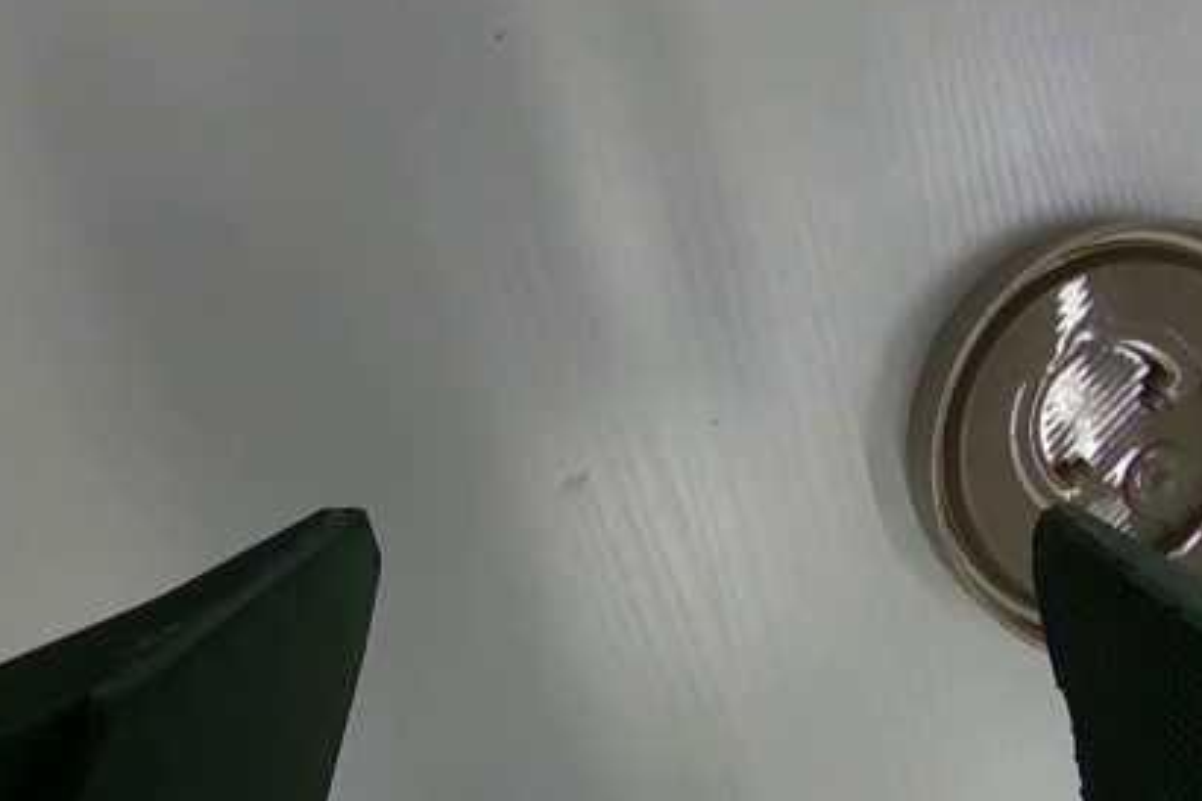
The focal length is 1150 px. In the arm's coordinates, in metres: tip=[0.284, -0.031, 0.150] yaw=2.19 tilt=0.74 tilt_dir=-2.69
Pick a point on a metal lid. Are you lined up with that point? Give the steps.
Metal lid: at (1144, 374)
Going straight down, the gripper lands at: (618, 393)
Gap right in the image: about 0.136 m
Gap up in the image: about 0.003 m
Image right, in the arm's axes = (cos(yaw), sin(yaw)) = (cos(2.19), sin(2.19)) = (-0.580, 0.814)
Image up, in the arm's axes = (-sin(yaw), cos(yaw)) = (-0.814, -0.580)
Move = gap right * image right + gap up * image up = 0.136 * (-0.580, 0.814) + 0.003 * (-0.814, -0.580) = (-0.081, 0.109) m
New position = tip + move = (0.284, -0.031) + (-0.081, 0.109) = (0.203, 0.078) m
Length of the move = sqrt((-0.081)^2 + 0.109^2) = 0.136 m
Lined up (within 0.02 m)? 0.136 >= 0.02, so no
